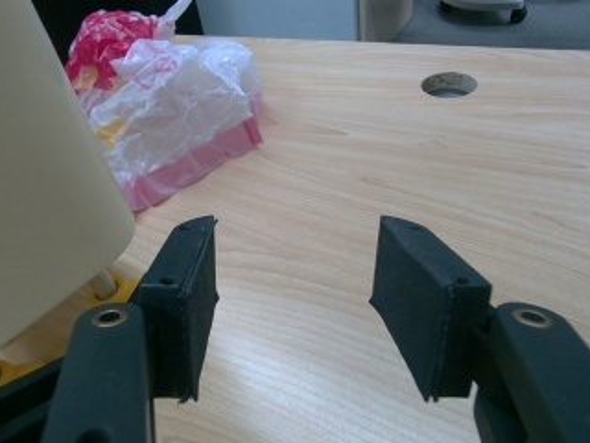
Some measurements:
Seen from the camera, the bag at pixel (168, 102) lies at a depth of 12.6 inches.
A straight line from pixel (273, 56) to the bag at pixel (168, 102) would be 8.9 inches long.
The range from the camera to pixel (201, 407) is 8.2 inches.
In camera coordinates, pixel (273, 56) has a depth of 19.8 inches.
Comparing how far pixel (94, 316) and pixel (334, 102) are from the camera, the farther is pixel (334, 102).
